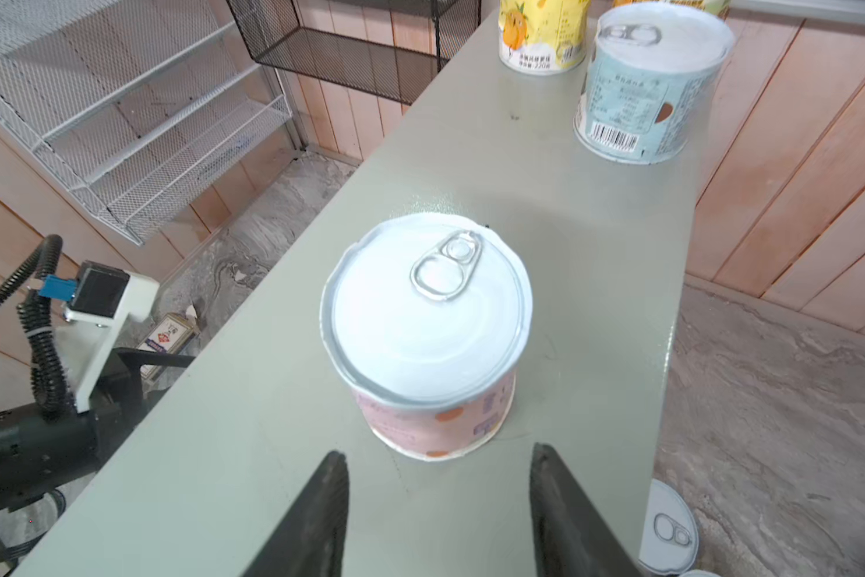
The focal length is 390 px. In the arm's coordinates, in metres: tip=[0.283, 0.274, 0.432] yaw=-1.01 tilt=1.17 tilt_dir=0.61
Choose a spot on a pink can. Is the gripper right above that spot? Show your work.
Pink can: pixel (425, 330)
Going straight down, the gripper lands at: (445, 518)
Offset right in the picture ≈ -0.002 m
Offset up in the picture ≈ 0.042 m
Picture right, in the arm's axes = (cos(yaw), sin(yaw)) = (cos(-1.01), sin(-1.01)) = (0.532, -0.847)
Picture up, in the arm's axes = (-sin(yaw), cos(yaw)) = (0.847, 0.532)
Move = offset right × picture right + offset up × picture up = -0.002 × (0.532, -0.847) + 0.042 × (0.847, 0.532) = (0.035, 0.024) m
Target = tip + move = (0.283, 0.274) + (0.035, 0.024) = (0.318, 0.298) m
Distance to move = √(0.035² + 0.024²) = 0.042 m
Lined up (within 0.02 m)? 0.042 ≥ 0.02, so no
